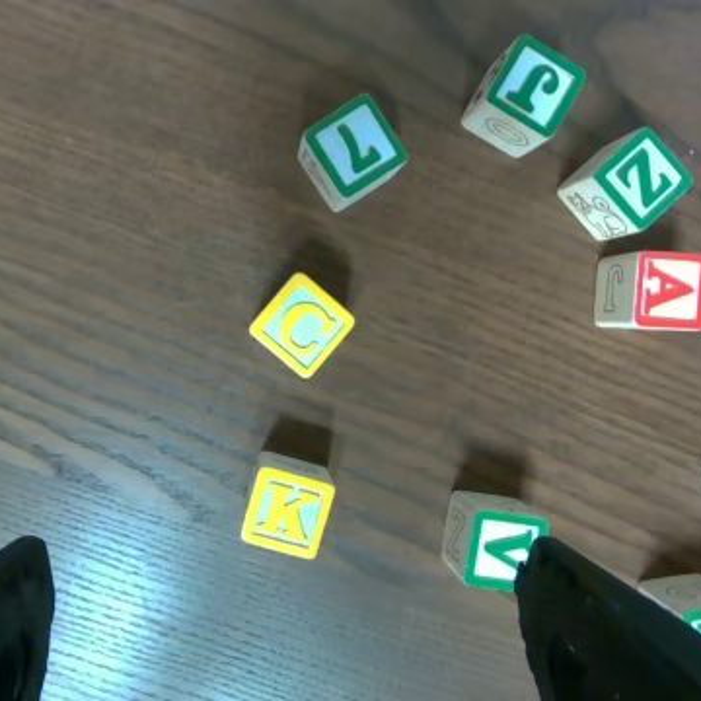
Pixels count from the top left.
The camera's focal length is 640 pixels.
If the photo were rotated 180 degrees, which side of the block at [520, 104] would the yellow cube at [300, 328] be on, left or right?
right
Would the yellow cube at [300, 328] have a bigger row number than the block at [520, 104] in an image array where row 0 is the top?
yes
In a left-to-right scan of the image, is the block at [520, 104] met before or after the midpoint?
after
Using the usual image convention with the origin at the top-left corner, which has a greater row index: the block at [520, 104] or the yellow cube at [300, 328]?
the yellow cube
